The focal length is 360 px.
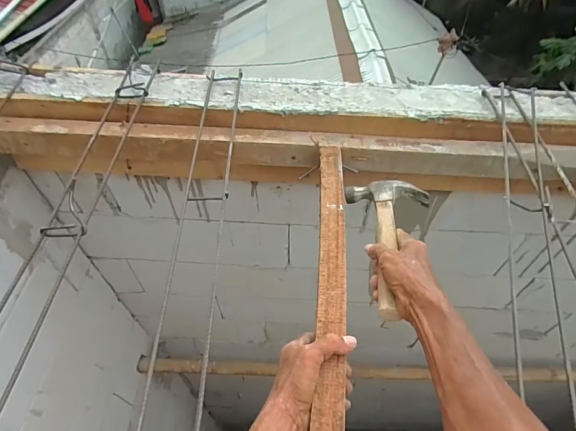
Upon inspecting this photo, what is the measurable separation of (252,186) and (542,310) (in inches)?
43.22

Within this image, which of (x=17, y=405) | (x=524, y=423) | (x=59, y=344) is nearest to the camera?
(x=524, y=423)

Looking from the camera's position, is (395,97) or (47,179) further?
(47,179)

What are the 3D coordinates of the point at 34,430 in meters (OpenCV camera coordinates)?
(-0.596, 0.506, 0.859)

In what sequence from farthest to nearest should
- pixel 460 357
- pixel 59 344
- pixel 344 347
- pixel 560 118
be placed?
1. pixel 59 344
2. pixel 560 118
3. pixel 344 347
4. pixel 460 357

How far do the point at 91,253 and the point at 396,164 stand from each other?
920 mm

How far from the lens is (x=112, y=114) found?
0.646 metres

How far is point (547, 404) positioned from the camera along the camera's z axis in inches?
59.45

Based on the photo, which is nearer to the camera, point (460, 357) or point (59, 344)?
point (460, 357)

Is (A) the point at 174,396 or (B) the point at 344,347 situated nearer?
(B) the point at 344,347

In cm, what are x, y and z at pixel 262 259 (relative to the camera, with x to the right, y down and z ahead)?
(-7.5, 12.9, 105.5)

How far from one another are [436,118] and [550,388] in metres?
1.509

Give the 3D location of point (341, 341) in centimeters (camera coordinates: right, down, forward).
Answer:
(6.1, 14.2, 40.4)

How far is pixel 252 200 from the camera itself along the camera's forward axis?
858 millimetres

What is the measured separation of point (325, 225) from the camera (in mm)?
529

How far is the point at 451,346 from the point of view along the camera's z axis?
337 mm

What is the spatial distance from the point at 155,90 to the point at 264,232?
43.8cm

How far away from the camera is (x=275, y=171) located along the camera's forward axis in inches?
29.75

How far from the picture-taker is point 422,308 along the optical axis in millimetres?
378

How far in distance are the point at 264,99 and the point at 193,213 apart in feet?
1.263

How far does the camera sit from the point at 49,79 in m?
0.723

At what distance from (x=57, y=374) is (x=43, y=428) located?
12.2cm

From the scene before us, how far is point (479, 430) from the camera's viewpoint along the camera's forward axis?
28.3 cm
